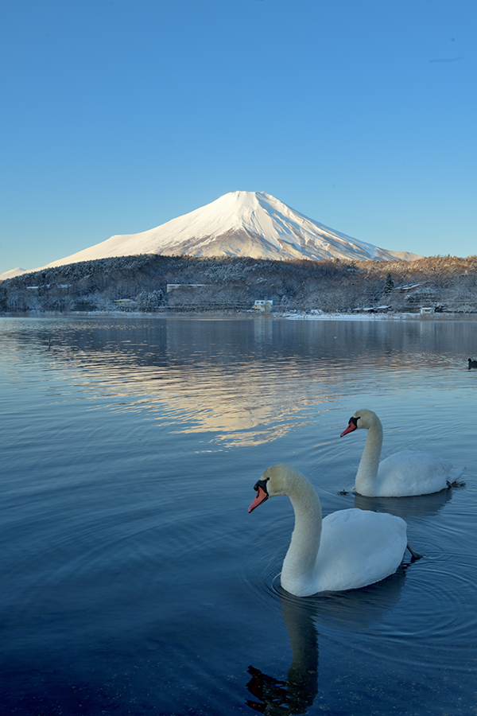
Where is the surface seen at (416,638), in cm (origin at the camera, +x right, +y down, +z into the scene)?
(149, 234, 479)

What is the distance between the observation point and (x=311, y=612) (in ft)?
17.0

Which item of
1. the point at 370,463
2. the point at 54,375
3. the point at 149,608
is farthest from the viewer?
the point at 54,375

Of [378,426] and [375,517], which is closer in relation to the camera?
[375,517]

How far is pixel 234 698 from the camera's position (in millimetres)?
4059

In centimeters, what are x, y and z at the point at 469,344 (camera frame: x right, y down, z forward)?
(1718, -103, 4266)

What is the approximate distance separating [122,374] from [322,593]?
1871cm

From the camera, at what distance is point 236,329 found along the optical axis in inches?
2692

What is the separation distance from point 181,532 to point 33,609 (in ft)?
7.03

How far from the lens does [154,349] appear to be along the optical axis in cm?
3700

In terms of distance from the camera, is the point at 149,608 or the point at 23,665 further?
the point at 149,608

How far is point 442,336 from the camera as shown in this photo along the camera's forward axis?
177 feet

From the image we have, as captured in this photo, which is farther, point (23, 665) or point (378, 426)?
point (378, 426)

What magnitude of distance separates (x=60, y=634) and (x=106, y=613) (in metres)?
0.45

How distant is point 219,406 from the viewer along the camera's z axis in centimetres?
1583

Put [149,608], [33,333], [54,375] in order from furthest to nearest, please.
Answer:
[33,333] → [54,375] → [149,608]

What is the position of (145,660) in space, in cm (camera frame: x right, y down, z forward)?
(-72, 237, 449)

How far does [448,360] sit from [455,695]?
27.0 m

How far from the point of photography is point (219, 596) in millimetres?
5477

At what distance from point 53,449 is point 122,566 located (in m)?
5.70

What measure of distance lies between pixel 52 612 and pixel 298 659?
223 centimetres

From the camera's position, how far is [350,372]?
927 inches

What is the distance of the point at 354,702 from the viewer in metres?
4.03
